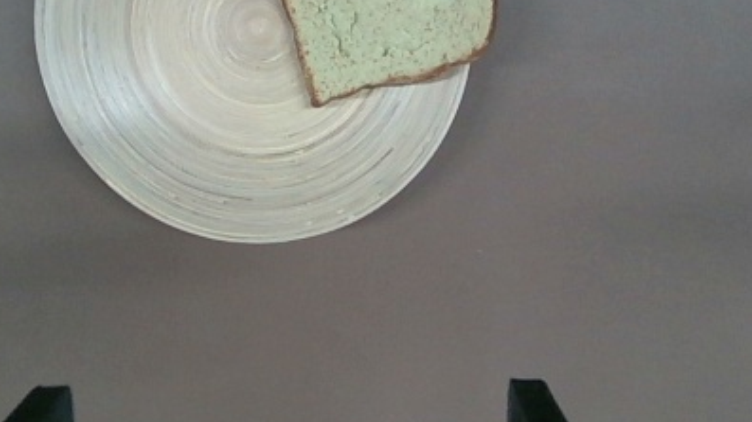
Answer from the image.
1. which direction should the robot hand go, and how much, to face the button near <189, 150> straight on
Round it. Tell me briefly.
This image doesn't seem to have a button in it.
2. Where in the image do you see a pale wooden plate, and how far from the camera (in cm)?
<184, 35>, 53 cm
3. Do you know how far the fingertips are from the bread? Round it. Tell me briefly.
About 36 cm straight-line.
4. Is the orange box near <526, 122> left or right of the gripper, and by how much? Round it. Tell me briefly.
The camera can't see the orange box from here.
